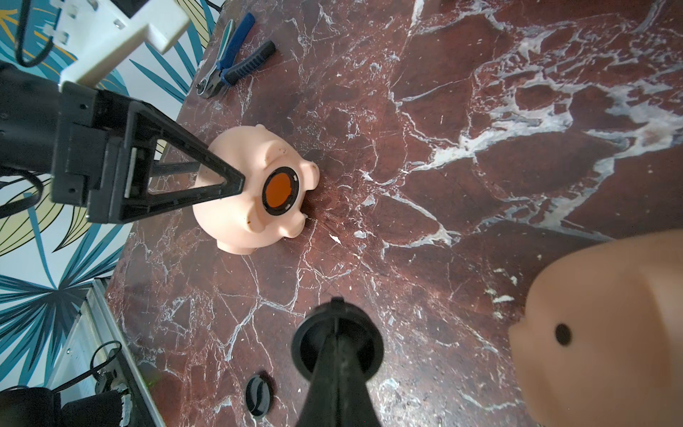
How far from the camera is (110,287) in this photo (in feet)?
1.595

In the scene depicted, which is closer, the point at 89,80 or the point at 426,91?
the point at 89,80

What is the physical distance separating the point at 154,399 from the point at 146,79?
0.551 m

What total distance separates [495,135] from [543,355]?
0.152 m

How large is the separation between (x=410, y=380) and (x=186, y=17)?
0.977 feet

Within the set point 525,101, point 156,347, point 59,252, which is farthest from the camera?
point 59,252

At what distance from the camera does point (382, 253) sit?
21.7cm

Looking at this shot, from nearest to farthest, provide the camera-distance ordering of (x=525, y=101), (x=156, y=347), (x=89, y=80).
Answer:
(x=89, y=80) → (x=525, y=101) → (x=156, y=347)

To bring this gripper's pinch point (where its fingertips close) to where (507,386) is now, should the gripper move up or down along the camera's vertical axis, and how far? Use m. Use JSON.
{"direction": "down", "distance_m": 0.056}

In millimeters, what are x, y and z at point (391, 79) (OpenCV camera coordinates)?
(59, -130, 255)

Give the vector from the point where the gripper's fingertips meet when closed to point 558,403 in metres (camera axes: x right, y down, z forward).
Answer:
(0.085, 0.019, -0.003)

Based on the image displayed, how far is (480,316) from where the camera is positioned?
0.562 ft

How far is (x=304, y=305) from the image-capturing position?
246 millimetres

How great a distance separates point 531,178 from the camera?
17.4 centimetres

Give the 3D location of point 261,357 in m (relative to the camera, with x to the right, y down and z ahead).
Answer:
(-0.080, 0.148, 0.259)

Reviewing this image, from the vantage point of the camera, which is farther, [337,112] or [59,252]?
[59,252]

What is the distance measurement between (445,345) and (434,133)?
163 millimetres

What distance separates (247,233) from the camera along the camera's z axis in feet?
0.705

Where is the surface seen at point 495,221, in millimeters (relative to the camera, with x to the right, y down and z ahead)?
(120, 8, 179)

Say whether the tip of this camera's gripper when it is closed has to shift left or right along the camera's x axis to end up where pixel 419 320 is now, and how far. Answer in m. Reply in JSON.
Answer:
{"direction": "right", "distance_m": 0.066}

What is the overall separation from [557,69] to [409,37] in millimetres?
136

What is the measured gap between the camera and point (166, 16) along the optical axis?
16.3 cm

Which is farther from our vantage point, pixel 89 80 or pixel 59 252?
pixel 59 252

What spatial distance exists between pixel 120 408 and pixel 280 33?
56.3 cm

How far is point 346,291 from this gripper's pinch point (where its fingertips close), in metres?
0.133

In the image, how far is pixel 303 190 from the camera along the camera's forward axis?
0.243 metres

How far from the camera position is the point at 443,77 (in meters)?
0.226
